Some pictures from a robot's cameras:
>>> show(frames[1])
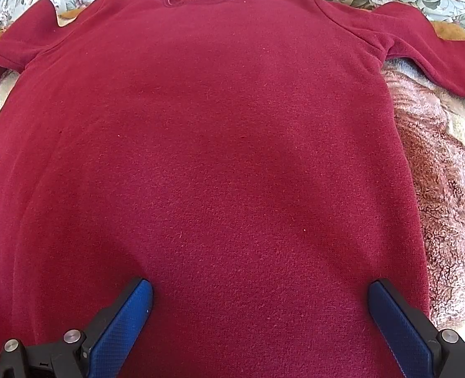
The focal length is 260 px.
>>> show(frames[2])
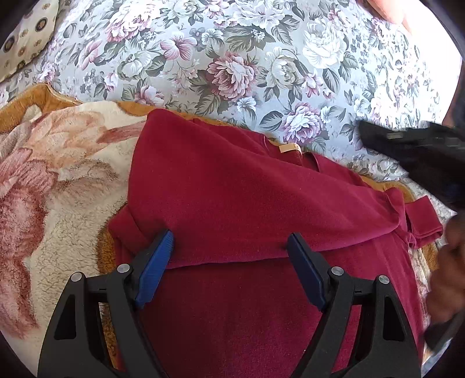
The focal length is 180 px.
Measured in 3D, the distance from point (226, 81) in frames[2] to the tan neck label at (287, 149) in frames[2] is 6 in.
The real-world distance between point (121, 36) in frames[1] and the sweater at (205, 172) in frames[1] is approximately 8 in.
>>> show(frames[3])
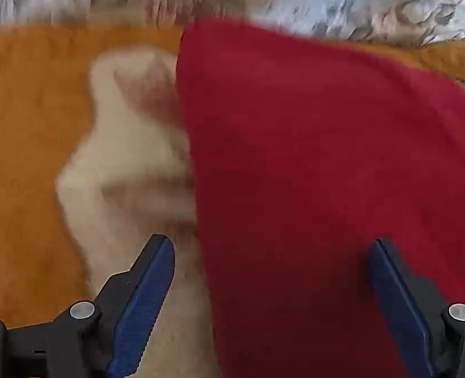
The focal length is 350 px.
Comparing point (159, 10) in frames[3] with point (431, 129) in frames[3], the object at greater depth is point (159, 10) in frames[3].
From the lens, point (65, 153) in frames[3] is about 7 in away.
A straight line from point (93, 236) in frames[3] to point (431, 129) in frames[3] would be 7 in long.
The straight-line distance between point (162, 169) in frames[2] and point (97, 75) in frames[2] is 12 in.
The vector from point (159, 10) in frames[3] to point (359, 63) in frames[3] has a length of 7 in.
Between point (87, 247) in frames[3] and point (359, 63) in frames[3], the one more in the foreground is point (87, 247) in frames[3].
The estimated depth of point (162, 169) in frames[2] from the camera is 5 in.
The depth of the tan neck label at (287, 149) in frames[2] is 10 in.
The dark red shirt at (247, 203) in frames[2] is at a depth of 5 in.
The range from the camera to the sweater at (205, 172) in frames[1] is 5 in.
